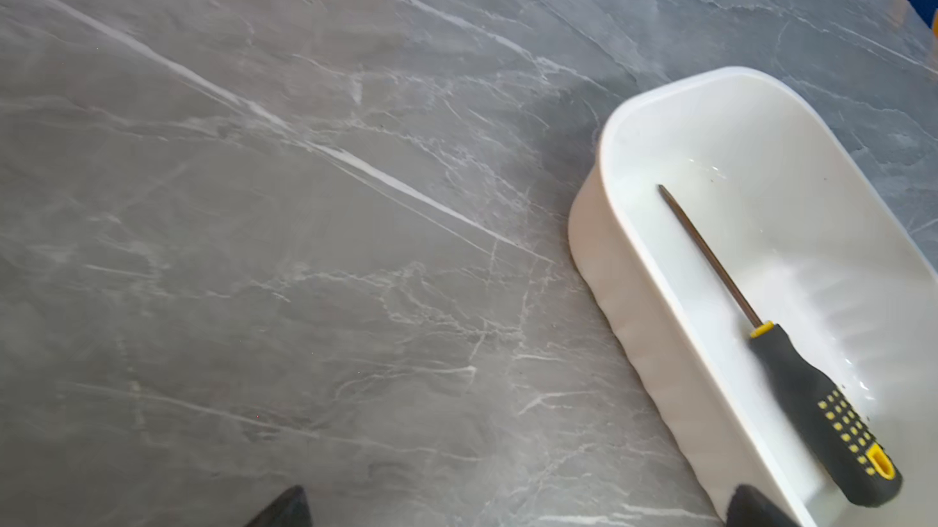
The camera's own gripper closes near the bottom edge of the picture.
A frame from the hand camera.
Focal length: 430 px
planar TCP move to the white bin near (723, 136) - right by 13.0 cm and up by 3.5 cm
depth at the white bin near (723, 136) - 27.5 cm
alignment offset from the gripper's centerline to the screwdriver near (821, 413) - right by 15.5 cm and down by 7.5 cm
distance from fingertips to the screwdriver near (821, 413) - 20.1 cm
